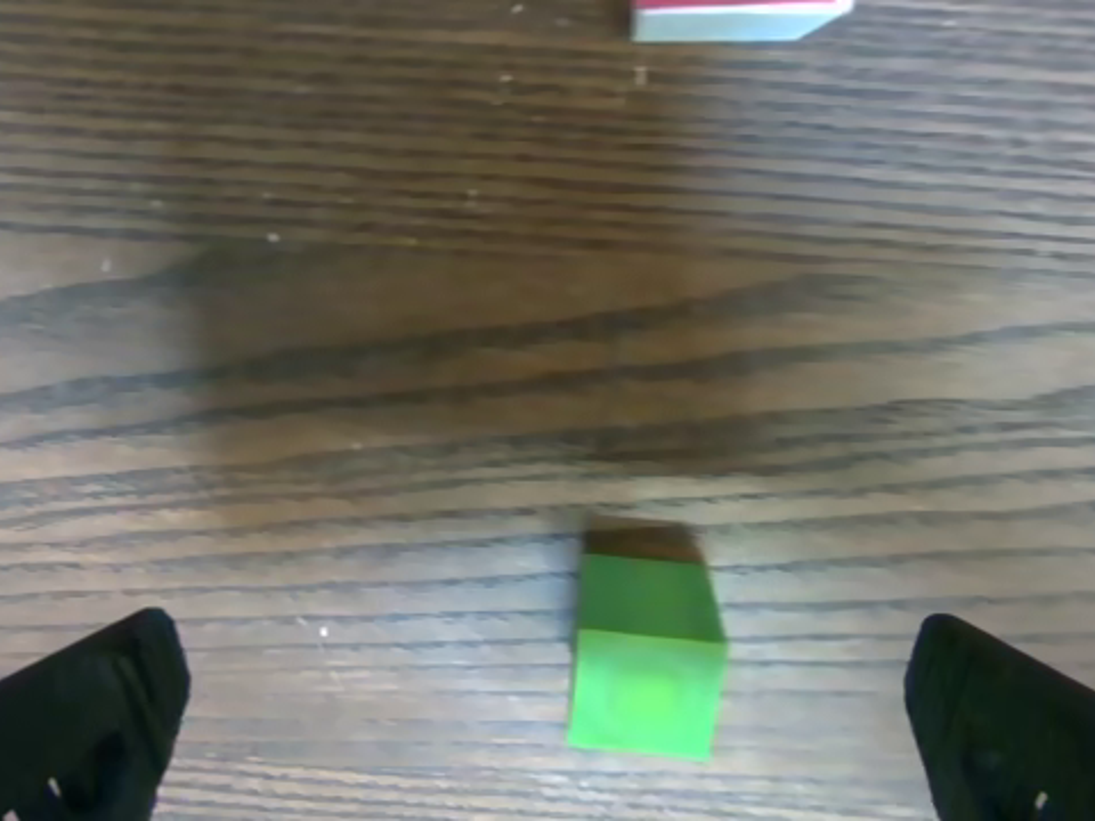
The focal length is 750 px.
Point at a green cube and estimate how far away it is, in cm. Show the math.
Position in the image: (649, 623)
Opposite edges: (641, 750), (659, 562)
Size in the image = √((659 - 641)² + (750 - 562)²) = 189 px
Actual size ≈ 3.5 cm
Depth = focal length × actual size / size in the image = 750 × 3.5 / 189 = 13.9 cm
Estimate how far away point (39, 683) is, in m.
0.077
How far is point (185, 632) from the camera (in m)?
0.165
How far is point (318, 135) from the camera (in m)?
0.128
